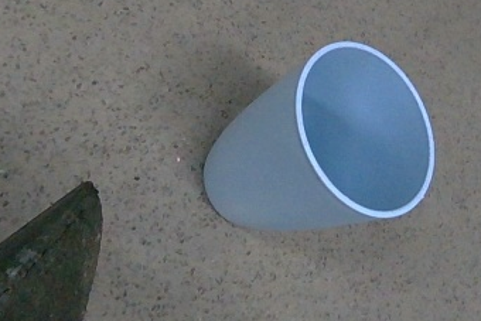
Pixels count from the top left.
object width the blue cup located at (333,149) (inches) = 3
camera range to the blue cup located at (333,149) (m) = 0.30
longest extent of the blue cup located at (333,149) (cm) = 11
